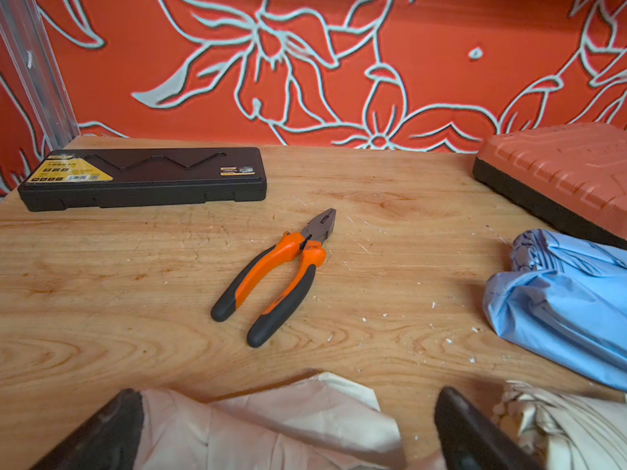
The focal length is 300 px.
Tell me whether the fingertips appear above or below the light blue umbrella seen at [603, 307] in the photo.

The fingertips appear below the light blue umbrella seen at [603, 307] in the photo.

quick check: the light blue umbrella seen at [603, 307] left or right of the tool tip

Pretty sure it's right.

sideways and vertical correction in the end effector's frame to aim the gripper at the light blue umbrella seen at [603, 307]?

Move 0.19 metres to the right and 0.03 metres down.

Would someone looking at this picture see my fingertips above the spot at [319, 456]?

Yes.

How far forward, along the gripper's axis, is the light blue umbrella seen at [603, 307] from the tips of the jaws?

Roughly 0.08 metres ahead of the tips.

